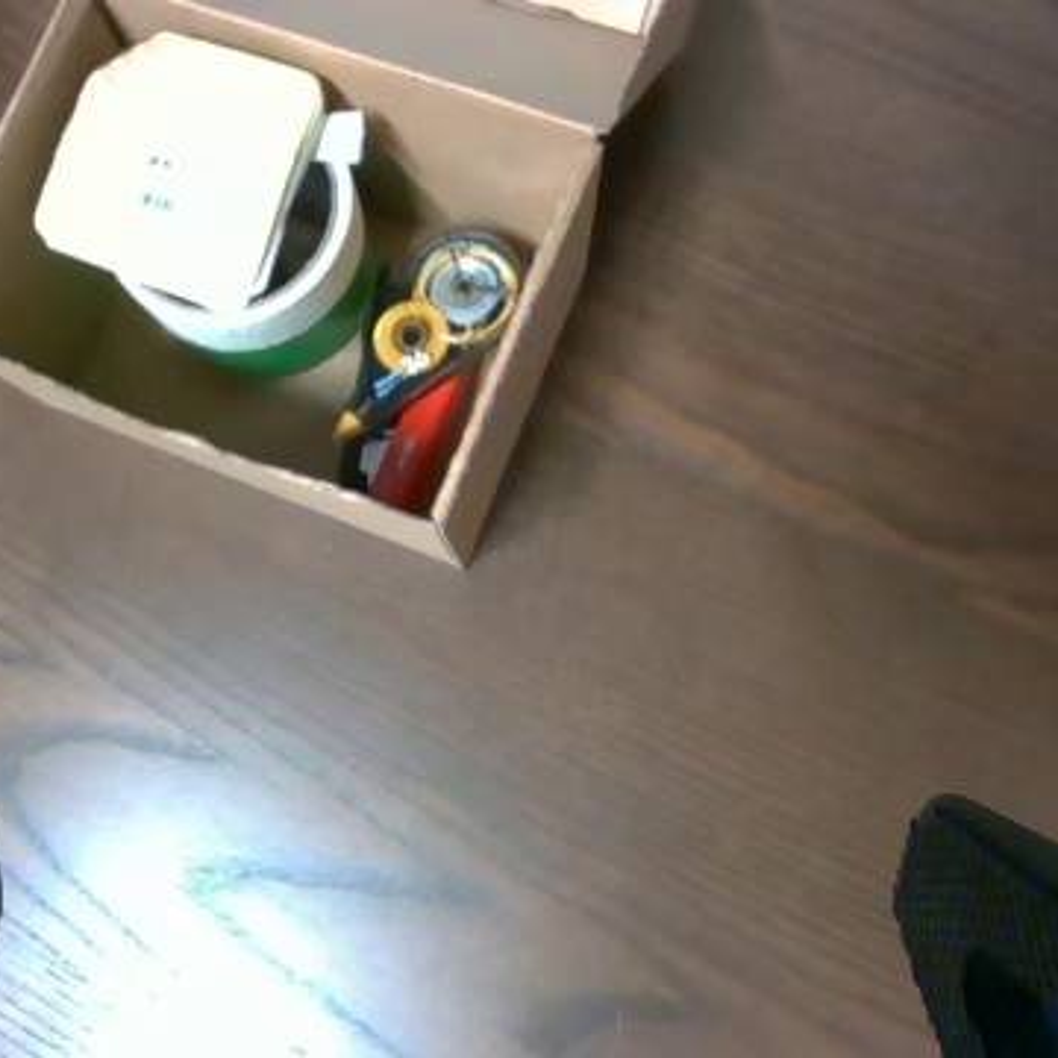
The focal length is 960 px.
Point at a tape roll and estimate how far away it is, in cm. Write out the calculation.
Pixel: (295, 324)
Edge pixels: (195, 343), (364, 236)
Size in pixels = √((364 − 195)² + (343 − 236)²) = 200 px
Actual size ≈ 7.1 cm
Depth = focal length × actual size ÷ size in pixels = 960 × 7.1 ÷ 200 = 34.1 cm
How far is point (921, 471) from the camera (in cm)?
36.6
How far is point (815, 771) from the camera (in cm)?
35.1
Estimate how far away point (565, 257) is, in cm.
31.1
